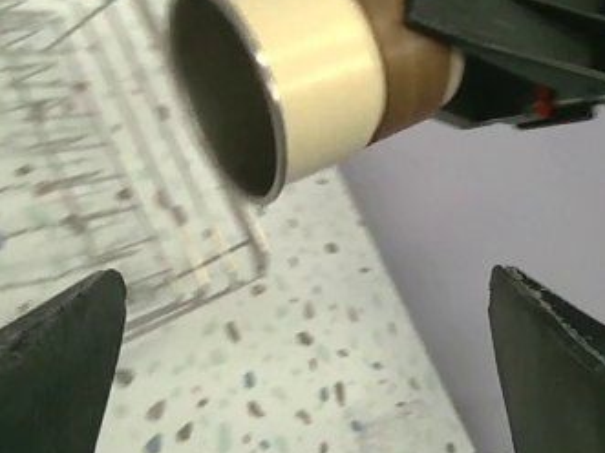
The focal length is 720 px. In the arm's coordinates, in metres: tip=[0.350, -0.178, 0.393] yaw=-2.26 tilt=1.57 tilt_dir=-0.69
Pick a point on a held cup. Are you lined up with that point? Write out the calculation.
Held cup: at (300, 72)
Spot straight below the gripper: left of the image
Offset right in the image ≈ 0.009 m
Offset up in the image ≈ 0.084 m
Image right, in the arm's axes = (cos(yaw), sin(yaw)) = (cos(-2.26), sin(-2.26)) = (-0.636, -0.772)
Image up, in the arm's axes = (-sin(yaw), cos(yaw)) = (0.772, -0.636)
Move = offset right · image right + offset up · image up = 0.009 · (-0.636, -0.772) + 0.084 · (0.772, -0.636) = (0.059, -0.060) m
New position = tip + move = (0.350, -0.178) + (0.059, -0.060) = (0.409, -0.238) m
Length of the move = √(0.059² + (-0.060)²) = 0.084 m
Lined up (within 0.02 m)? 0.084 ≥ 0.02, so no
